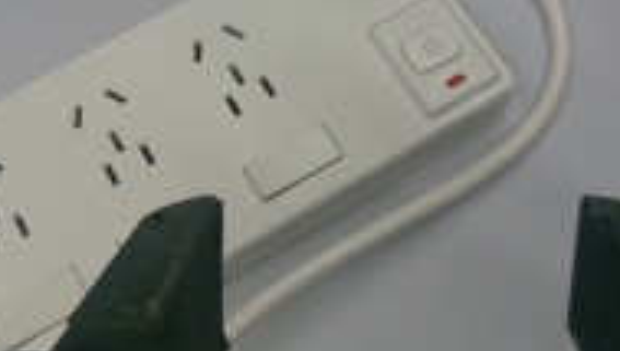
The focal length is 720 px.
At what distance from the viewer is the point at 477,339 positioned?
0.743ft

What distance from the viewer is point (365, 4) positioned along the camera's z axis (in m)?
0.24

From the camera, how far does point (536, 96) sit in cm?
25.1

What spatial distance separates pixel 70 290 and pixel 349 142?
0.313ft

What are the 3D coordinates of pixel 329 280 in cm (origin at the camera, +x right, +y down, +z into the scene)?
(0.7, 3.5, 23.5)

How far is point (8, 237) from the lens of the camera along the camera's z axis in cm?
22.1

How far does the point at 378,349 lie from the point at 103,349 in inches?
6.61

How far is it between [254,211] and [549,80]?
11.4 centimetres

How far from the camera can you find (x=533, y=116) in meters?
0.24

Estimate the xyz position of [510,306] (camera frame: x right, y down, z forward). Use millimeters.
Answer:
(65, 43, 229)

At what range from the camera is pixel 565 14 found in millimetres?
260

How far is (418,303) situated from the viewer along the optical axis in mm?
231

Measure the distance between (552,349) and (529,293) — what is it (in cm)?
1.9

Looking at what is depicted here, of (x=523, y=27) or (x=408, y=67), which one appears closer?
(x=408, y=67)

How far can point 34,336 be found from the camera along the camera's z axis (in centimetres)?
21.0

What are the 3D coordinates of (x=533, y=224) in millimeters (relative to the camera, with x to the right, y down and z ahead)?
(75, 17, 237)

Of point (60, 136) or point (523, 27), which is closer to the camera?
point (60, 136)

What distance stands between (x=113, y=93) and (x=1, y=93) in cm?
5.8

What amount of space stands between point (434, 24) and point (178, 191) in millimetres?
98

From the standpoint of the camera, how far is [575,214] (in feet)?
0.78

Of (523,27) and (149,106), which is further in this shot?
(523,27)
